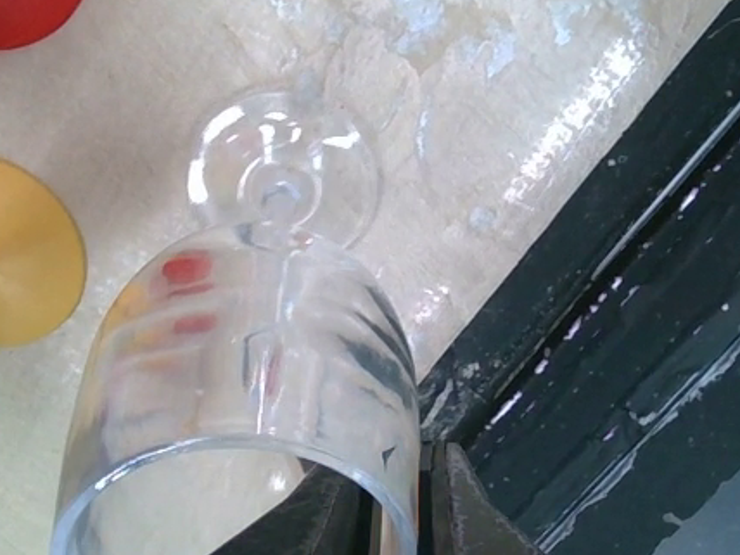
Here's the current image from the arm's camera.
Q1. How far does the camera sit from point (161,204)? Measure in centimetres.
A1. Roughly 28.5 centimetres

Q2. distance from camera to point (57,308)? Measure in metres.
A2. Roughly 0.297 metres

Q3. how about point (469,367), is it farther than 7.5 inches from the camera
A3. Yes

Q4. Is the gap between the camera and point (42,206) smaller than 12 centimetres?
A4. No

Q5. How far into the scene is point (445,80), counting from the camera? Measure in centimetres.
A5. Roughly 27.2 centimetres

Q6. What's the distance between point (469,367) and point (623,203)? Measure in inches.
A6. Roughly 3.6 inches

